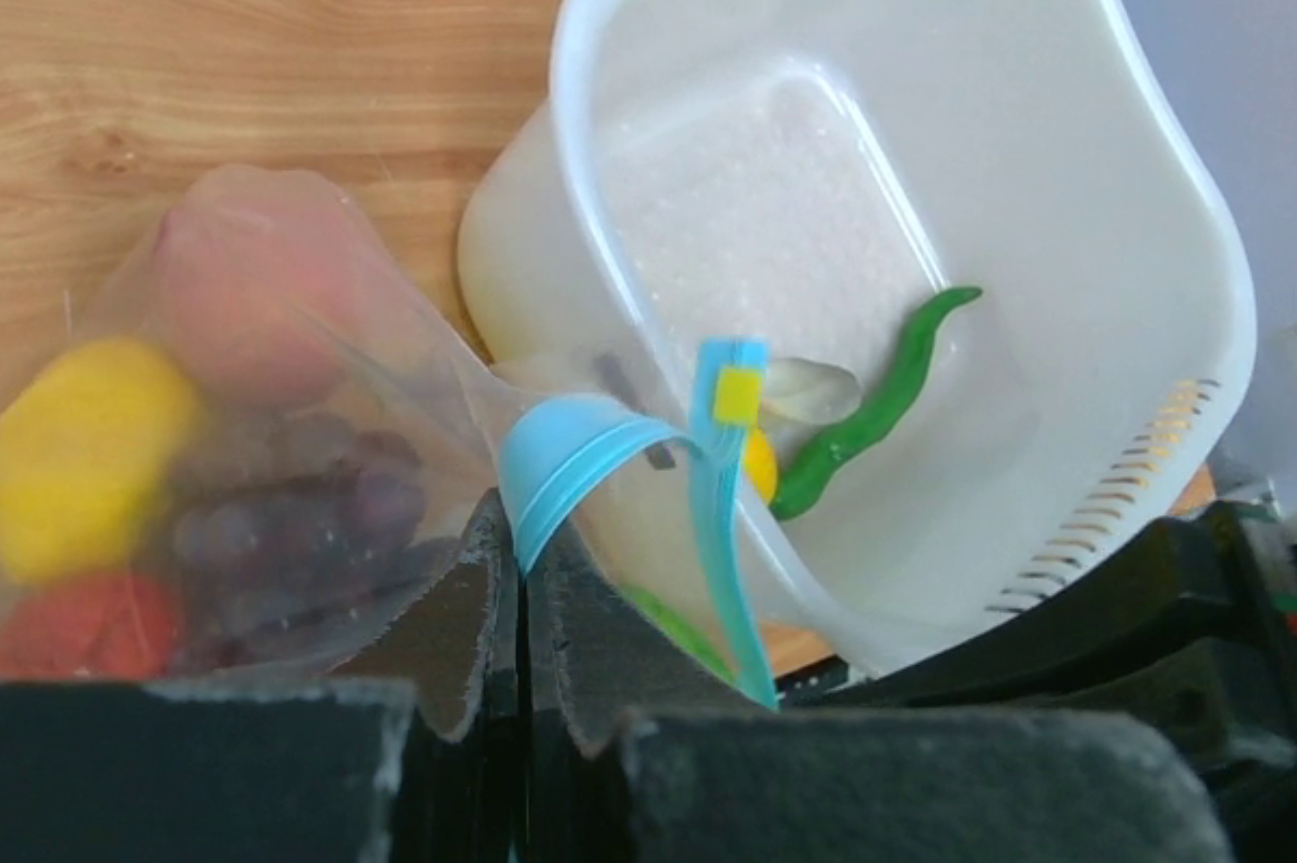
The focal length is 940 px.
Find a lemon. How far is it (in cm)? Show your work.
Position in the image: (106, 415)
Endpoints: (12, 576), (145, 344)
Apparent size = √((145 - 12)² + (576 - 344)²) = 267 px
Actual size ≈ 8.2 cm
Distance = focal length · actual size / apparent size = 940 · 8.2 / 267 = 28.9 cm
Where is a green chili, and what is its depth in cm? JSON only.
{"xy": [849, 436], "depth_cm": 47.2}
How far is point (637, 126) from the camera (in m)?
0.47
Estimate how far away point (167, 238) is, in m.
0.33
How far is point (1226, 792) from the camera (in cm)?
16.5
